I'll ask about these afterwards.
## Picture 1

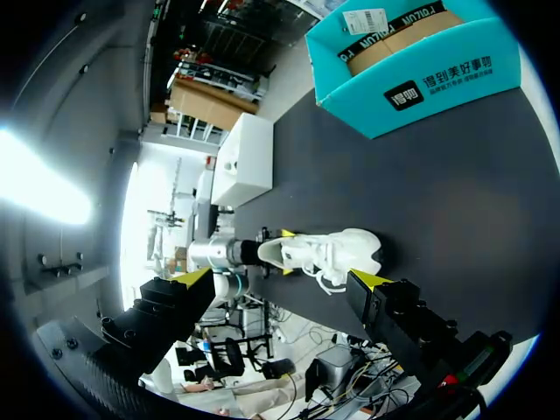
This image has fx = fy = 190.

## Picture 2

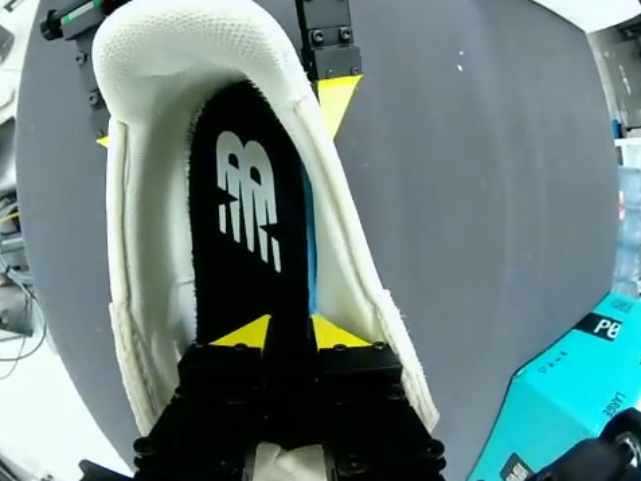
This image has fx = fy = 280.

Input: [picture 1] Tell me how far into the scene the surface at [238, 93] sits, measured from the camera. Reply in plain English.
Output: The distance from the camera to the surface at [238, 93] is 305.1 centimeters.
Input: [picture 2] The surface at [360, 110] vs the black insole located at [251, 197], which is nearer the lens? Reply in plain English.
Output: Of the surface at [360, 110] and the black insole located at [251, 197], nearest the camera position is the black insole located at [251, 197].
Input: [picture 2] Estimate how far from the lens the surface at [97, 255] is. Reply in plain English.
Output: Measured from the camera, the surface at [97, 255] is 14.2 centimeters away.
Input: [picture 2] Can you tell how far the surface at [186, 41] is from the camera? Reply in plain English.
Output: The range from the camera to the surface at [186, 41] is 4.7 centimeters.
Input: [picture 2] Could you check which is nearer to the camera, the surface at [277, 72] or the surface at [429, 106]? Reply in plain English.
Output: Of the surface at [277, 72] and the surface at [429, 106], the camera is closer to the surface at [277, 72].
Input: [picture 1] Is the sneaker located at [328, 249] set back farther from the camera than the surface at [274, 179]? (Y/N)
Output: N
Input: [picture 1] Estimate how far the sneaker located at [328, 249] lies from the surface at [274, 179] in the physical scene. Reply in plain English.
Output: The distance separating the surface at [274, 179] and the sneaker located at [328, 249] is roughly 41.2 centimeters.
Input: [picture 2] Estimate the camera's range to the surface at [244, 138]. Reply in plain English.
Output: The surface at [244, 138] has a depth from the camera of 10.5 centimeters.
